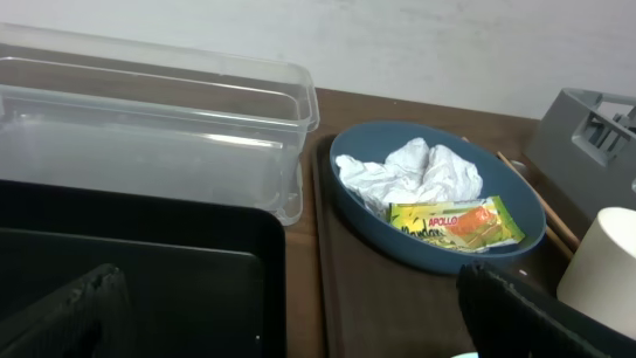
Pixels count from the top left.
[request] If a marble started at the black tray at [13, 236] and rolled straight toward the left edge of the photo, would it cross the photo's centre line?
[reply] No
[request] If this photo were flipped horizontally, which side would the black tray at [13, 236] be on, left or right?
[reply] Right
